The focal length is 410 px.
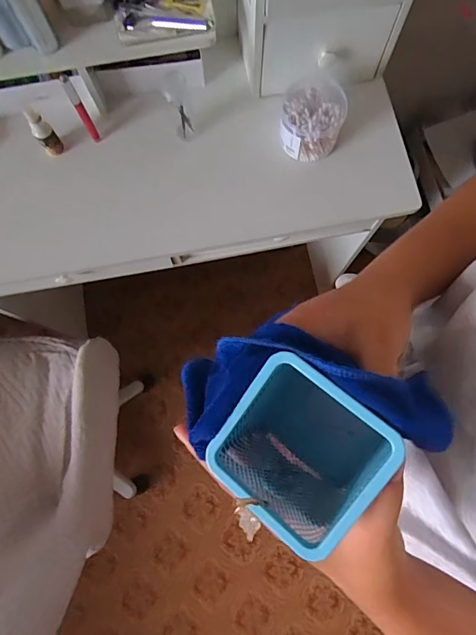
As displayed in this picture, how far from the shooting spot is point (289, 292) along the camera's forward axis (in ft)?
5.194

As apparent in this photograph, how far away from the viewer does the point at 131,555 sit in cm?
126.2

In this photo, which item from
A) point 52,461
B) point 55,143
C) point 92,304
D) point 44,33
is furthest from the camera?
point 92,304

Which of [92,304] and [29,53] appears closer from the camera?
[29,53]

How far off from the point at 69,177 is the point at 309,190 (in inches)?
17.35

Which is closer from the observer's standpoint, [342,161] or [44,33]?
[44,33]

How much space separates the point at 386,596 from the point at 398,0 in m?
0.699

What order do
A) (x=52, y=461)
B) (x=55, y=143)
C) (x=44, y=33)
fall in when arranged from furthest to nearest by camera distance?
(x=52, y=461) → (x=55, y=143) → (x=44, y=33)

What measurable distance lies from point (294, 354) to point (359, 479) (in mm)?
128

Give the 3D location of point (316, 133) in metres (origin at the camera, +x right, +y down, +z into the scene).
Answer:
(0.118, -0.277, 0.611)

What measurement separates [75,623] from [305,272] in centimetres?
130.2

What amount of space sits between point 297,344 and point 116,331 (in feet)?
4.273

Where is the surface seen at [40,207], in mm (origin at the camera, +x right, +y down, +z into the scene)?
(-380, -212, 798)

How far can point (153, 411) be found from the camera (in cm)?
136.2

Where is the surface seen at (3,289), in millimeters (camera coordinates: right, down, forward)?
(-475, -58, 846)

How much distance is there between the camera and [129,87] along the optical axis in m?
0.700

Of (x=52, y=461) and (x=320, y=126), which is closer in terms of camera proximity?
(x=320, y=126)

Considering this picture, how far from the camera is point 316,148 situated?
2.121 feet

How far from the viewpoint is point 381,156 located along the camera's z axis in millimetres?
698

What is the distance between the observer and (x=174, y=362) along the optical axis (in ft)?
5.128

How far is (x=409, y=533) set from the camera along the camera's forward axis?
351mm

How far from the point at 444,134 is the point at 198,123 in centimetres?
79.8

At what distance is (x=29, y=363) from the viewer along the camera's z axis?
3.144 feet
